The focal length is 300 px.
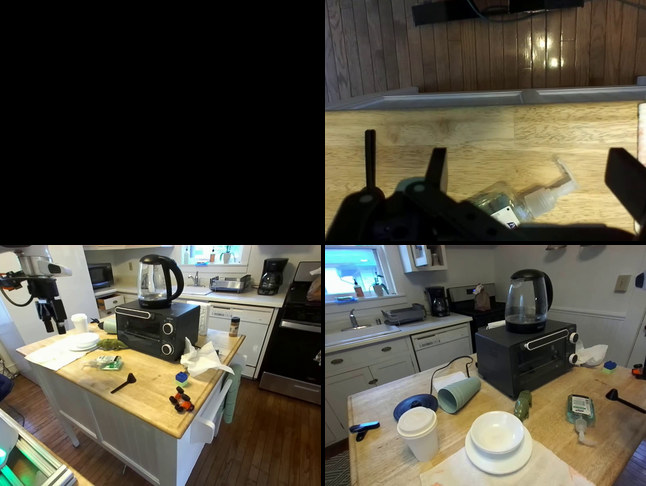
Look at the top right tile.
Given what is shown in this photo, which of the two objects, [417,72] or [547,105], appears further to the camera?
[417,72]

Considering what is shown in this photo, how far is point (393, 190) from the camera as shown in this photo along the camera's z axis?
39.4 cm

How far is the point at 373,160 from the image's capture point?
0.38m

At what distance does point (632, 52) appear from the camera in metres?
1.20

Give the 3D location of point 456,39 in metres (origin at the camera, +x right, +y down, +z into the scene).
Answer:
(-0.127, -0.347, 1.262)

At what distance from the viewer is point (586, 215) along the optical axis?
1.233 feet

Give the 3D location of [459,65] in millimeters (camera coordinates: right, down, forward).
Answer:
(-111, -235, 1282)

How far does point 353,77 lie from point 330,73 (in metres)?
0.12

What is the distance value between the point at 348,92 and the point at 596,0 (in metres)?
1.14

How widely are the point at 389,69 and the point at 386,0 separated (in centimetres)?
29.4

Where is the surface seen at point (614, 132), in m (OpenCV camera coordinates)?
(0.149, 0.013, 0.351)

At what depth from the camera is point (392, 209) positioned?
109mm

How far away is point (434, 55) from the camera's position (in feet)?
4.22

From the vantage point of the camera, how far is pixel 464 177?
1.250 ft

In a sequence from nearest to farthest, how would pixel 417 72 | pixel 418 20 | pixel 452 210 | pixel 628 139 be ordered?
pixel 452 210
pixel 628 139
pixel 418 20
pixel 417 72

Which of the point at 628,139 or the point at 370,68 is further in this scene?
the point at 370,68

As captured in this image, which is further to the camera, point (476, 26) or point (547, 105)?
point (476, 26)

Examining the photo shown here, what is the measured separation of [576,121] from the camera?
353mm

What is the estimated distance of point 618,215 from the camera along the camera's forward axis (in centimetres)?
37.2

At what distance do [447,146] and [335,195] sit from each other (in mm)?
178

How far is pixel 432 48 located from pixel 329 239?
4.127 feet

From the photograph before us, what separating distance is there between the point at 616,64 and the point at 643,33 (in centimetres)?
14.8

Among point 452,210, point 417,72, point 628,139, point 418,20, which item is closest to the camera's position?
point 452,210
